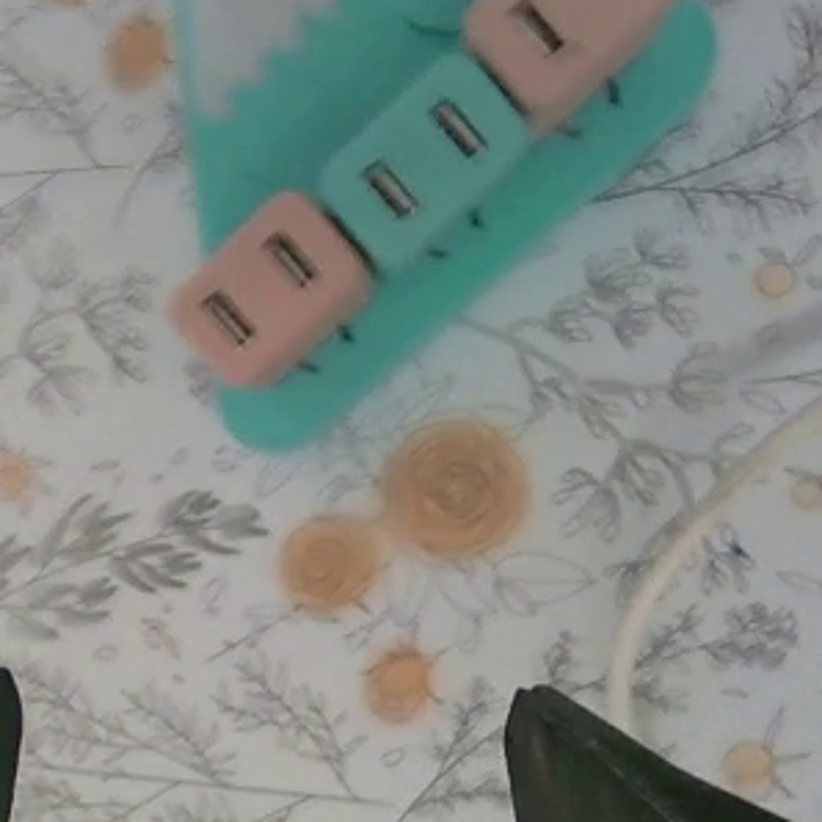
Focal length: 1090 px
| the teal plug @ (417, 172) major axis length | 40mm |
